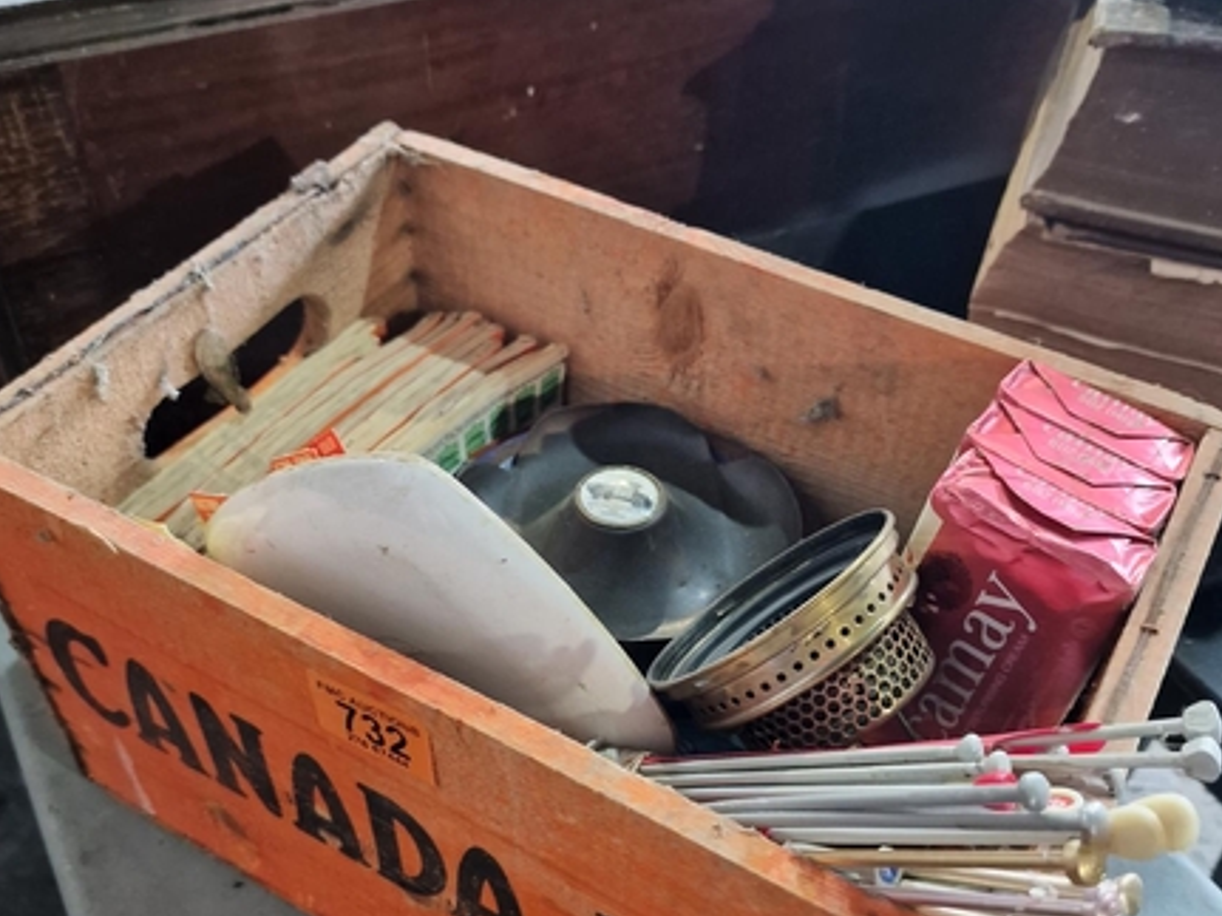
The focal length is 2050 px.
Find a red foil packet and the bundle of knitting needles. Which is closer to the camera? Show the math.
Red foil packet: at (1016, 596), depth ≈ 77.4 cm
Bundle of knitting needles: at (985, 826), depth ≈ 62.5 cm
Compare the depths: 62.5 < 77.4
Closer to the camera: bundle of knitting needles
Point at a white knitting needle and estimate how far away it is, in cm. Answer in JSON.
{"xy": [832, 778], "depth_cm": 67.4}
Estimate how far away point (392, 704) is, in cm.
71.2
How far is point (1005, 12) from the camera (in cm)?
114.2
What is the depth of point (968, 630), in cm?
79.5
